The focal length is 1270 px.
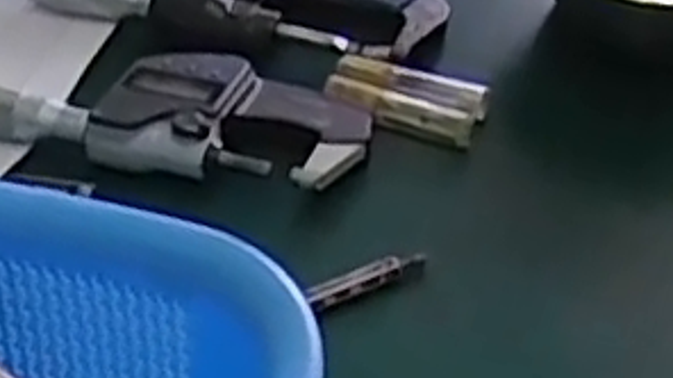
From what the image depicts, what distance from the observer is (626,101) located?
488 millimetres

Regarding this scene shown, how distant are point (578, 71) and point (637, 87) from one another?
2.4cm

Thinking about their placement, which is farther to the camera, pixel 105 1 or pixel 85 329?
pixel 105 1

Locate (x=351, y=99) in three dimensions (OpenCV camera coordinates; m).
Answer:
(0.005, -0.033, 0.466)

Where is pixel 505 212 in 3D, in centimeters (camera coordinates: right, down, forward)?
(6.1, 0.9, 45.7)

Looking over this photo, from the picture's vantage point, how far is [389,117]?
1.529 ft

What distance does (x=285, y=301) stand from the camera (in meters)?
0.313

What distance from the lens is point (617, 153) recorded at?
1.577 feet

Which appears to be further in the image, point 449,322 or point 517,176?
point 517,176

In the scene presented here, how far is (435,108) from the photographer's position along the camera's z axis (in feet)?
1.515

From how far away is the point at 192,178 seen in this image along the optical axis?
443mm

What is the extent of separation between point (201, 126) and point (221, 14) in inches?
2.88

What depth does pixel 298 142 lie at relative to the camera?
0.449 meters

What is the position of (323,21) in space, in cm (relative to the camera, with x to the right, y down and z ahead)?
(-0.5, -6.5, 49.6)

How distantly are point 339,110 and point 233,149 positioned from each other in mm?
44

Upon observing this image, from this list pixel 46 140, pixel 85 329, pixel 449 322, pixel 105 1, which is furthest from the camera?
pixel 105 1

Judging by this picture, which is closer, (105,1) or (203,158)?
(203,158)

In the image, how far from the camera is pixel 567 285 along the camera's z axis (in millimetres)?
434

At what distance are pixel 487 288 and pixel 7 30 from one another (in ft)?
0.735

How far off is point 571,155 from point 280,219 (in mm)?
116

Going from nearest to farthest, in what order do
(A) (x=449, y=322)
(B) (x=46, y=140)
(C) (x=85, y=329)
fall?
(C) (x=85, y=329) < (A) (x=449, y=322) < (B) (x=46, y=140)

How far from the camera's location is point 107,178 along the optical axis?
446 mm
